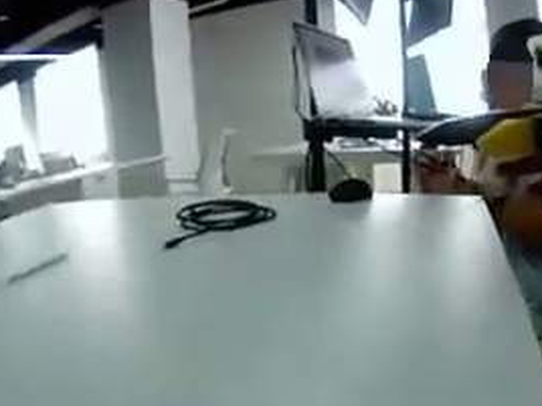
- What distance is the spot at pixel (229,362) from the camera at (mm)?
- 256 millimeters
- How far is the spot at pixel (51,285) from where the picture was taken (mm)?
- 444 millimeters
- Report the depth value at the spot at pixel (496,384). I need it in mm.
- 199 millimeters
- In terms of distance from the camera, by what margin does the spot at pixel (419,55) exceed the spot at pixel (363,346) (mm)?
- 1297 millimeters
